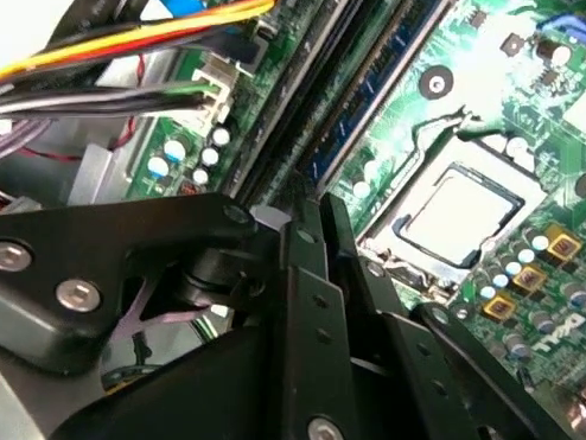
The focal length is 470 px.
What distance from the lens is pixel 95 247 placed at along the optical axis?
83 mm

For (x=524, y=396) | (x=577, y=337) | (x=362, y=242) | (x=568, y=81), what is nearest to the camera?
(x=524, y=396)

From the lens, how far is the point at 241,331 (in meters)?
0.089

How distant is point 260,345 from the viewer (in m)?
0.087

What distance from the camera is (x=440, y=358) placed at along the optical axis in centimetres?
9.6

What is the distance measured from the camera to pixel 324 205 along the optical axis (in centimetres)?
16.1

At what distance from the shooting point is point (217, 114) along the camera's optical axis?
6.01 inches

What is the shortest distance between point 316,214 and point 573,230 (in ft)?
0.387

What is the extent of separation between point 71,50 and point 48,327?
0.247 ft

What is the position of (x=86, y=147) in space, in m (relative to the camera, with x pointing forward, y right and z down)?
(0.197, -0.088, -0.031)

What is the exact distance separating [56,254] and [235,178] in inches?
3.78

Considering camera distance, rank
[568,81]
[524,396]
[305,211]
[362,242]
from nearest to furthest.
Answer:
[524,396], [305,211], [568,81], [362,242]

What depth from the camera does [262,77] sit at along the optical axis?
0.544 feet

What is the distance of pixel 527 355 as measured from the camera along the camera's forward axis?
0.745 ft

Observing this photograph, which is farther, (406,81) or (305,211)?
(406,81)

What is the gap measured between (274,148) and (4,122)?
3.47 inches

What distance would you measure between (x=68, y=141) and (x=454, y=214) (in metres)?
0.162

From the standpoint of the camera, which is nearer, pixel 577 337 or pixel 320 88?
pixel 320 88

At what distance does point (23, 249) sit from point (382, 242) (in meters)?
0.144

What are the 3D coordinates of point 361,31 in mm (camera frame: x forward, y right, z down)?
(156, 22, -61)

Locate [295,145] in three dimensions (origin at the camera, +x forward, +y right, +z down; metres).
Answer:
(0.175, 0.001, -0.027)

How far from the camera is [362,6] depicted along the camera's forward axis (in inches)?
5.93

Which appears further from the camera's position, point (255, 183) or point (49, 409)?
point (255, 183)
